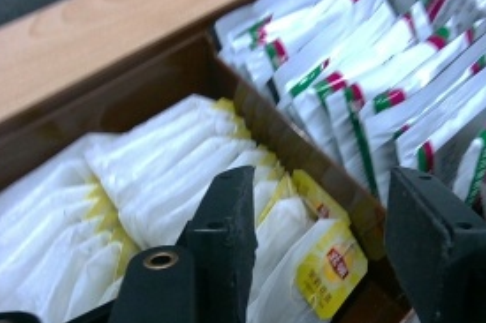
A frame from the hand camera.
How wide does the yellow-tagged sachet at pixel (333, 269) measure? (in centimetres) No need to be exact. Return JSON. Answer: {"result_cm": 2}
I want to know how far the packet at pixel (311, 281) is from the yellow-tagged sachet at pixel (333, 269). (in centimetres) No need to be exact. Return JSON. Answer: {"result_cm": 1}
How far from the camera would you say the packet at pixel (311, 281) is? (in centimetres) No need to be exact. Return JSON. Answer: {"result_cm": 14}
